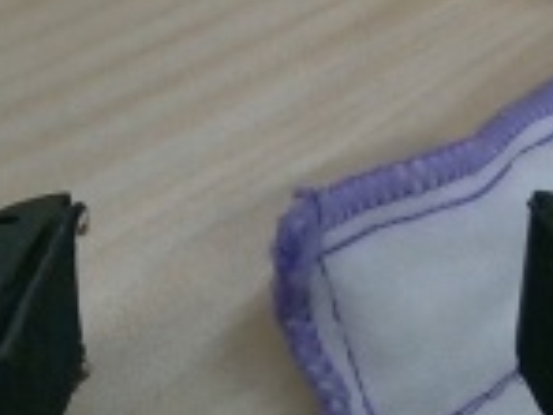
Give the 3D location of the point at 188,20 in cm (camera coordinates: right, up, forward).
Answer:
(-1.8, 3.7, 16.1)

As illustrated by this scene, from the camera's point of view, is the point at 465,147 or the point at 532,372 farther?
the point at 465,147

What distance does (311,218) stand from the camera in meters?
0.14

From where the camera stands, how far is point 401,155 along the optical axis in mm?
158

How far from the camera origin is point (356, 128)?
0.16 m

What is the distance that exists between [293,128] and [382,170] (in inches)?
0.73

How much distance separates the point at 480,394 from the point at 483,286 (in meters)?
0.02

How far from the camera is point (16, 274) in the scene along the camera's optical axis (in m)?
0.08

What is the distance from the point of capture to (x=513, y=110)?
0.550ft

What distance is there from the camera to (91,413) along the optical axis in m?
0.12

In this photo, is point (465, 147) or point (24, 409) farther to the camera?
point (465, 147)

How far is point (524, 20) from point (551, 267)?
4.01 inches

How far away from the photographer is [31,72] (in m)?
0.15

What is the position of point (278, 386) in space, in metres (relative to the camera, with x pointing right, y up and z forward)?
(0.000, -0.029, 0.132)

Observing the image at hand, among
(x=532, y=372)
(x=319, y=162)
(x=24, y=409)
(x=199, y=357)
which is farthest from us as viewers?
(x=319, y=162)

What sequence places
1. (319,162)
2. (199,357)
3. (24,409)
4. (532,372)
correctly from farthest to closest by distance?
(319,162), (199,357), (532,372), (24,409)

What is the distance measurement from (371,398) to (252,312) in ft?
0.08

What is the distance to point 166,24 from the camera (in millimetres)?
159

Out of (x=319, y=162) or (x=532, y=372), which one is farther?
(x=319, y=162)

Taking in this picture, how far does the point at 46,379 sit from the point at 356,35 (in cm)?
10.7

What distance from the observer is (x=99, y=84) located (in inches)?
5.90

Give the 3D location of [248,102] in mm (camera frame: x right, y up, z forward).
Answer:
(-6, 20, 156)

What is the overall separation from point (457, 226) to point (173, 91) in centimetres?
5.9
